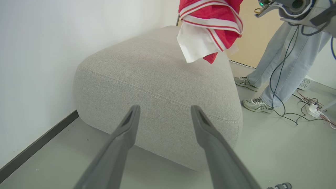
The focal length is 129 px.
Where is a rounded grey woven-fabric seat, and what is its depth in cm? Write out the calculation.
Position in the image: (157, 79)
Edge pixels: (88, 56), (242, 123)
Apparent size = sqrt((242 - 88)^2 + (123 - 56)^2) = 168 px
Physical size: about 49.9 cm
Distance = focal length * physical size / apparent size = 129 * 49.9 / 168 = 38.3 cm
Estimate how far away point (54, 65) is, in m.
0.42
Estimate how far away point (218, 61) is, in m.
0.55
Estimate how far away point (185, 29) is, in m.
0.33
